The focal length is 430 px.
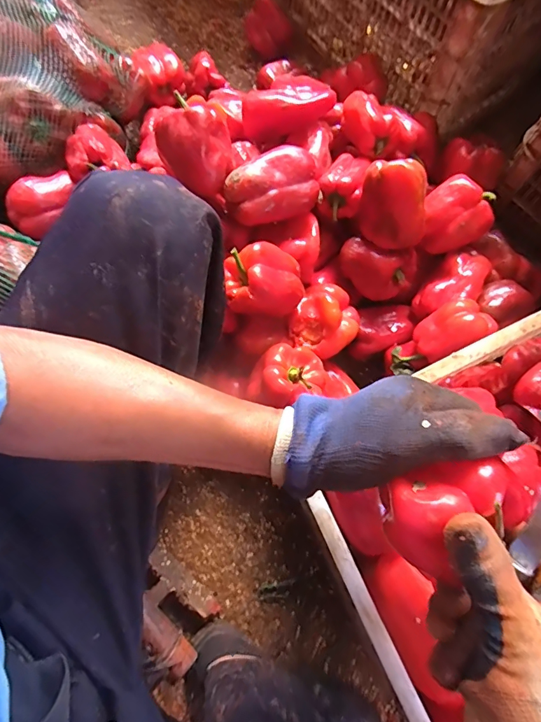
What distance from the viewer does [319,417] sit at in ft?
0.93

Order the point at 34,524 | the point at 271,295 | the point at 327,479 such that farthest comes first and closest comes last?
the point at 271,295 → the point at 34,524 → the point at 327,479

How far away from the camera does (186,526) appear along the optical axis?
63.9 cm

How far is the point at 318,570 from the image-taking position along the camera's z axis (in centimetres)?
61.8

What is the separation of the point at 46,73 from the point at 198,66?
25.5 centimetres

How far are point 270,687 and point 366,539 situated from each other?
0.24 meters

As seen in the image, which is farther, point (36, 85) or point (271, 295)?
point (36, 85)

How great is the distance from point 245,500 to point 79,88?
701mm

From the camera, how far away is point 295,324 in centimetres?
61.1

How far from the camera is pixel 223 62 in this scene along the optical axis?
90.9 centimetres

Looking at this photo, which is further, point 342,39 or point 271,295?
point 342,39

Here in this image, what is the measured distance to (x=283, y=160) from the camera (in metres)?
0.57

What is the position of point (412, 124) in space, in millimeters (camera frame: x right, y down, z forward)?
(221, -369, 676)

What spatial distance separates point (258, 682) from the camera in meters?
0.49

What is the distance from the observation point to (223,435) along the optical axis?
0.27 metres

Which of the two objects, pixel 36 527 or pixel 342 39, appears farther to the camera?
pixel 342 39

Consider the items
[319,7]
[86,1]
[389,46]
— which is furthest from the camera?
[86,1]

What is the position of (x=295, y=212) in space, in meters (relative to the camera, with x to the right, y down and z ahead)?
(0.035, -0.205, 0.600)

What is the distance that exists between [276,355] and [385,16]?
62.0 centimetres

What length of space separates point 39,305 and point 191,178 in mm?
324

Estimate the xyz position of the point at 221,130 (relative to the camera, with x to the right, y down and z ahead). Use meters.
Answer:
(-0.065, -0.308, 0.578)

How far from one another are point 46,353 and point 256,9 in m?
0.96

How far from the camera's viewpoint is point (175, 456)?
286mm
